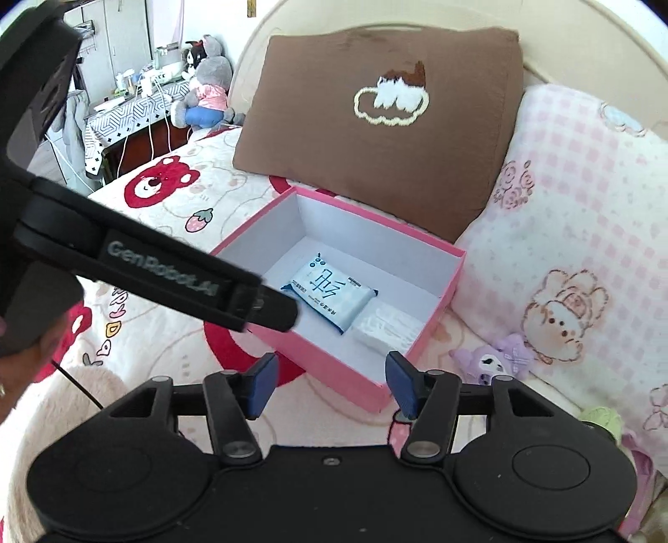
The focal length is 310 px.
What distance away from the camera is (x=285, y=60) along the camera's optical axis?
54.3cm

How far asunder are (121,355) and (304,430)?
29.3 centimetres

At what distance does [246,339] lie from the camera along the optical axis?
15.96 inches

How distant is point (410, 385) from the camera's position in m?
0.095

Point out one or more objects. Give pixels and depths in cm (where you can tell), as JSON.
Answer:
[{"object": "blue tissue pack", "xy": [330, 295], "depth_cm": 41.9}, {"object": "pink box", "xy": [330, 368]}, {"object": "bedside table", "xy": [130, 113], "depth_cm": 92.1}, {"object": "purple plush toy", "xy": [493, 361], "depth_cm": 31.4}, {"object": "brown cushion", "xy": [376, 134], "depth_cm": 43.8}, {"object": "white packet", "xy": [386, 328], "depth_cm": 37.3}]

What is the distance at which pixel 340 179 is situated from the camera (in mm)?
512

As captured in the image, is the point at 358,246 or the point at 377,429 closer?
the point at 377,429

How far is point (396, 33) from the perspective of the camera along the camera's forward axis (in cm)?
37.8

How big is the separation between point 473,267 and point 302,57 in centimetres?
54.0

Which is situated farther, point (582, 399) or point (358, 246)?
point (358, 246)

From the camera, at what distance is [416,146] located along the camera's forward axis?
40.1 cm

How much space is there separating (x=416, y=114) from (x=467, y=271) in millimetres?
232

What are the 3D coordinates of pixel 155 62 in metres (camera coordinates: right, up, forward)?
(-0.848, 1.102, 1.021)

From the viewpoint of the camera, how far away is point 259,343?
0.401 m

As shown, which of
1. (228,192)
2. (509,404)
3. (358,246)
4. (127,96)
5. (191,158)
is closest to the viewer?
(509,404)

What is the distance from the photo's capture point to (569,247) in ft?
0.928

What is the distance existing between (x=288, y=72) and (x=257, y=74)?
361 mm

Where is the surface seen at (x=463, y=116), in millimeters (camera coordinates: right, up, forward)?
(178, 231, 342)
